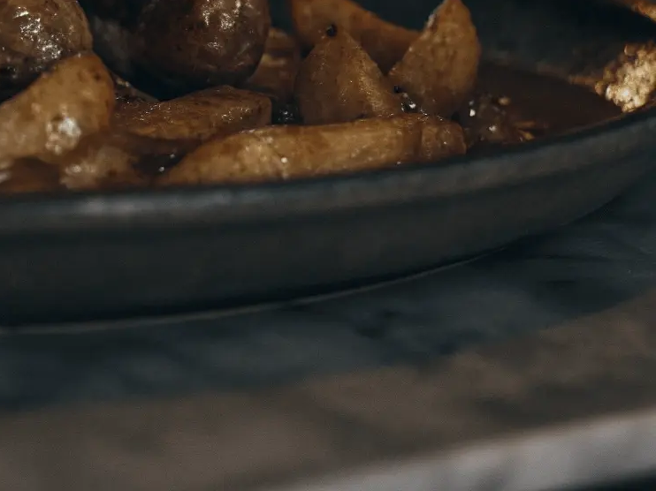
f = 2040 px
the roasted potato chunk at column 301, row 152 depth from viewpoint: 41.2 cm
